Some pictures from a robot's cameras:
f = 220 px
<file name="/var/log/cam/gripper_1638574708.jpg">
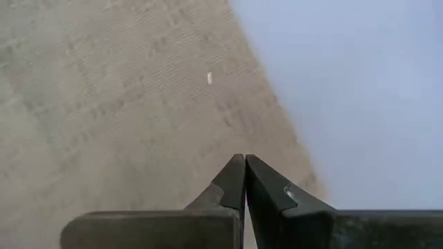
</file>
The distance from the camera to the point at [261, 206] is 0.075 m.
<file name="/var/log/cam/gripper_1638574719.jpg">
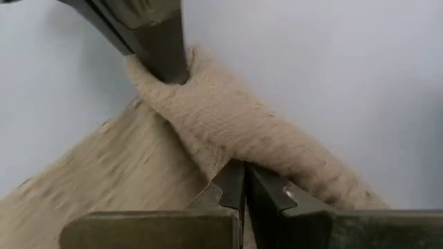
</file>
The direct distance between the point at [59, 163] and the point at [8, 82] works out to 0.063 m.
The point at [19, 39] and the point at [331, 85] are 0.195 m apart.
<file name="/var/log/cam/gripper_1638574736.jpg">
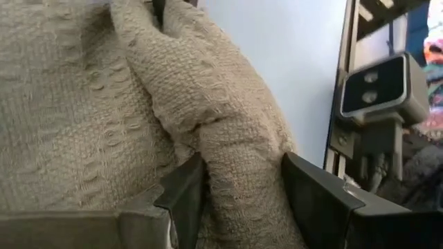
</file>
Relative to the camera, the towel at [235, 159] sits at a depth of 0.093 m.
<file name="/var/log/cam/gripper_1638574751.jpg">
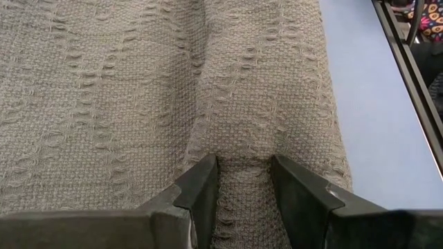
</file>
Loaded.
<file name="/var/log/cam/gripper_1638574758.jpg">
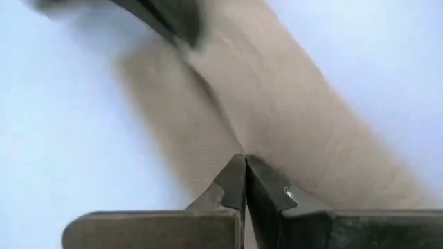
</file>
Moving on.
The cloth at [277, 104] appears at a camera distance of 0.117 m.
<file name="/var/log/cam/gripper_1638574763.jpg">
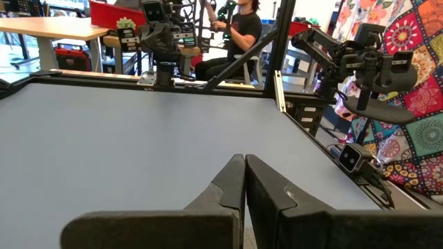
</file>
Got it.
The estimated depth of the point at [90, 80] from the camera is 0.680 m.
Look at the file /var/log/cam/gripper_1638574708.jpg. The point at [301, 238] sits 0.046 m from the camera.
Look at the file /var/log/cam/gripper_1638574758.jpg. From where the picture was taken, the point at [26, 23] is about 0.171 m away.
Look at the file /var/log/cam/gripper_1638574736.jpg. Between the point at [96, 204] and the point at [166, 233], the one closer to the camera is the point at [166, 233].
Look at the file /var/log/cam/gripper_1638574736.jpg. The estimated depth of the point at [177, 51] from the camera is 0.096 m.
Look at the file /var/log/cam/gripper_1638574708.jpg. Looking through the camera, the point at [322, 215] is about 0.038 m away.
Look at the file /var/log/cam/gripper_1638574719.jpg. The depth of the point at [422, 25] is 0.137 m.
